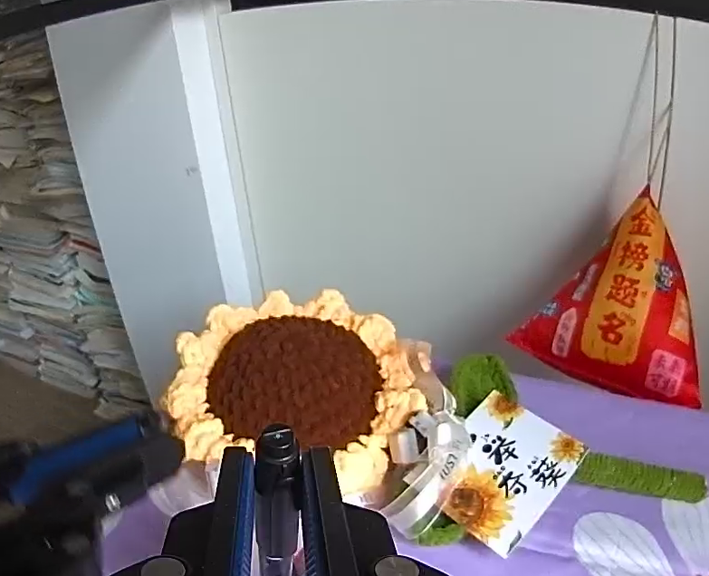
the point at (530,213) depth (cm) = 61.4
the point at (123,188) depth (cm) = 73.1
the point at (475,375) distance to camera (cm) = 45.2
